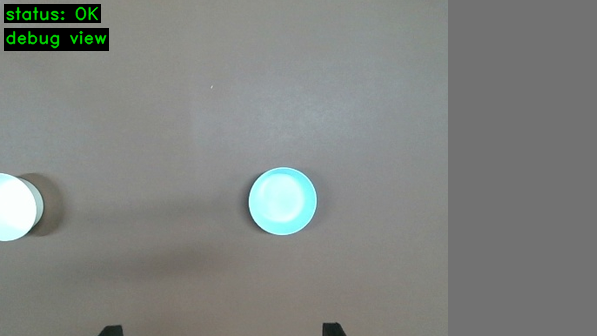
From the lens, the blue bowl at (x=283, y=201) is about 24 in away.
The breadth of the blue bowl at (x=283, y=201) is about 5 in.
